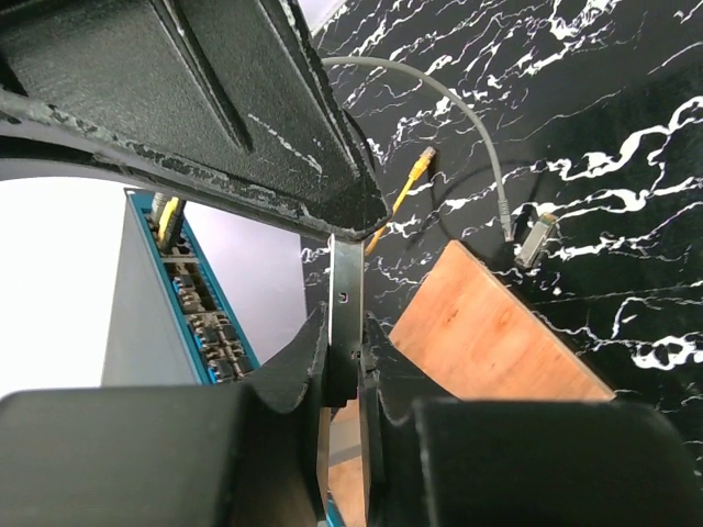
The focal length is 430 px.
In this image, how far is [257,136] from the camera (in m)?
0.10

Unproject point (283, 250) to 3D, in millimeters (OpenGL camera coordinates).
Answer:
(-122, 29, -760)

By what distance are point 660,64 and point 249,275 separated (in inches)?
23.03

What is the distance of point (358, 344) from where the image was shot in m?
0.11

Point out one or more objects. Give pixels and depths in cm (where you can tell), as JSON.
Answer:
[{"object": "plug", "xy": [346, 288], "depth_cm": 10.9}, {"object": "switch ports", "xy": [199, 318], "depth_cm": 28.7}, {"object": "grey cable", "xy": [483, 132]}, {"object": "yellow-tipped cable", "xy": [412, 177]}, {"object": "clear connector", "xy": [509, 234]}]

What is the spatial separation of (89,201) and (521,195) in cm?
54.6

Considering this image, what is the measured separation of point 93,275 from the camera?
0.56m

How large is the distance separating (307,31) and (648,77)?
0.37m

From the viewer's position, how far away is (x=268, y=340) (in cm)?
70.4

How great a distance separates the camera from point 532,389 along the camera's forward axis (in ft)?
1.35

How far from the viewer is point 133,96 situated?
89mm

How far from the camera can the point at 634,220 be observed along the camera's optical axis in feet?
1.17

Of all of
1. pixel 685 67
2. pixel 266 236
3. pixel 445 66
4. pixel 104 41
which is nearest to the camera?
pixel 104 41

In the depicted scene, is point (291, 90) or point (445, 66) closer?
point (291, 90)

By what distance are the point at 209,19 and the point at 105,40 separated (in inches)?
0.87

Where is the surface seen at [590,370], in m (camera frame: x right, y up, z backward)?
(0.212, -0.092, -0.380)

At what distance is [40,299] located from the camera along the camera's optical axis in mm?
517

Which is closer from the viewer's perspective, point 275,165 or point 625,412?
point 625,412
